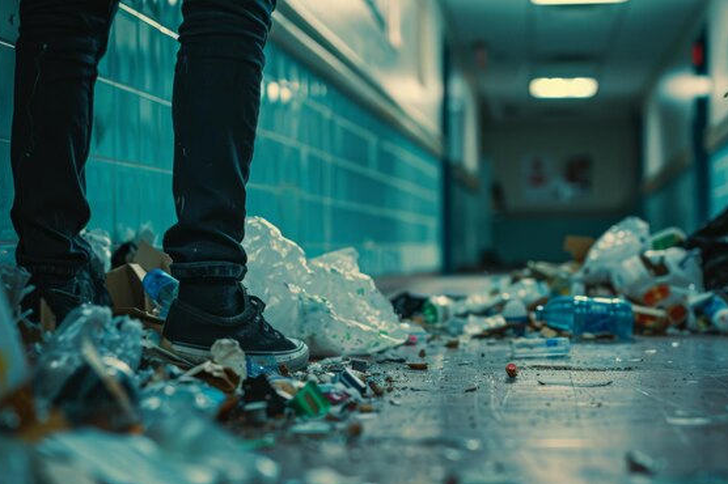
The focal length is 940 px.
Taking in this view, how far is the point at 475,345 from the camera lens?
244 cm

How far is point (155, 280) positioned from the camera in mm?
1876

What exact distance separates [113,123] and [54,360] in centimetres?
106

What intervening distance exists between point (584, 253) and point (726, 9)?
3779 millimetres

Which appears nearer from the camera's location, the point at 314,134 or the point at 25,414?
the point at 25,414

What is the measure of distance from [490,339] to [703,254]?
1.05 meters

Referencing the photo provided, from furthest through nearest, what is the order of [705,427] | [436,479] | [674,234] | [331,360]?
[674,234] → [331,360] → [705,427] → [436,479]

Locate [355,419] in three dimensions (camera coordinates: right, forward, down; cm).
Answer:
(-1, 127, 24)

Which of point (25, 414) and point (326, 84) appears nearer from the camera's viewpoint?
point (25, 414)

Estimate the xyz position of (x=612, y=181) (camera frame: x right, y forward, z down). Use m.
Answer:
(4.04, 15.44, -0.99)

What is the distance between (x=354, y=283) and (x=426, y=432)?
1.24 m

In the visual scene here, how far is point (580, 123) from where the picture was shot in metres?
15.7

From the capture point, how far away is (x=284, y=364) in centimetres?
161

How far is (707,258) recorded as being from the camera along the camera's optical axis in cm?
323

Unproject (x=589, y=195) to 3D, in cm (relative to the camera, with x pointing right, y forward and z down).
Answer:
(372, 1561, -76)

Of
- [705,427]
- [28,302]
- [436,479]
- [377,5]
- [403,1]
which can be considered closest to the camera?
[436,479]

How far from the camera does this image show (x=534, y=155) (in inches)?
622

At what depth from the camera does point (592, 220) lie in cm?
1574

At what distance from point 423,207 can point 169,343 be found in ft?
19.9

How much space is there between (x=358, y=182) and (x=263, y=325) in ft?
10.3

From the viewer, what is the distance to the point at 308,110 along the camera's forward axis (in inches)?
146

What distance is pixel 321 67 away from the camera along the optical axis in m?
3.80

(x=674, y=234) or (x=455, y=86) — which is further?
(x=455, y=86)
